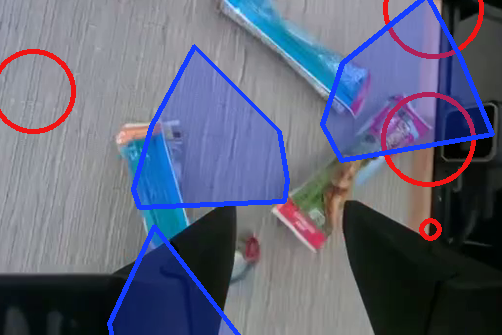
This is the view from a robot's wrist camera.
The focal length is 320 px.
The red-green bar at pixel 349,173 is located 13.9 cm from the end effector's fingertips.
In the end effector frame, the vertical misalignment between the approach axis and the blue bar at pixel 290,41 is 5.9 cm up.
